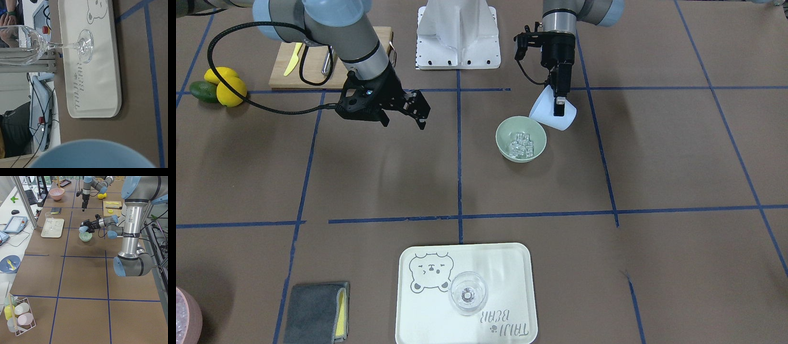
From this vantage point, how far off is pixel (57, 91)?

~72.3cm

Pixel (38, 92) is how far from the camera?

~115.0cm

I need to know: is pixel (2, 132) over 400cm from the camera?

no

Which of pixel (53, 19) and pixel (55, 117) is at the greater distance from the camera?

pixel (55, 117)

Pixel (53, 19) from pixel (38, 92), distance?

~49.0cm

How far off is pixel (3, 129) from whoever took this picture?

~157.6cm

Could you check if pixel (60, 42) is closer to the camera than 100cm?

yes

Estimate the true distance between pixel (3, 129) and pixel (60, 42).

~105.9cm

